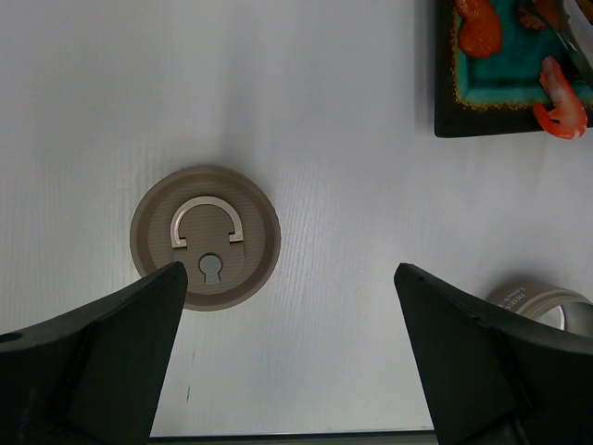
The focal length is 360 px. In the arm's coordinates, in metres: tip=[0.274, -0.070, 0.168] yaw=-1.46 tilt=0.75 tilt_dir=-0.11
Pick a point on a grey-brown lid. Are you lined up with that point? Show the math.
Grey-brown lid: at (205, 218)
Where the gripper would land if lowered vertically: (258, 224)
Offset right in the image ≈ -0.042 m
Offset up in the image ≈ 0.006 m
Image right, in the arm's axes = (cos(yaw), sin(yaw)) = (cos(-1.46), sin(-1.46)) = (0.111, -0.994)
Image up, in the arm's axes = (-sin(yaw), cos(yaw)) = (0.994, 0.111)
Move = offset right · image right + offset up · image up = -0.042 · (0.111, -0.994) + 0.006 · (0.994, 0.111) = (0.001, 0.042) m
Target = tip + move = (0.274, -0.070) + (0.001, 0.042) = (0.275, -0.028) m
Distance to move = √(0.001² + 0.042²) = 0.042 m
Lined up (within 0.02 m)? 0.042 ≥ 0.02, so no
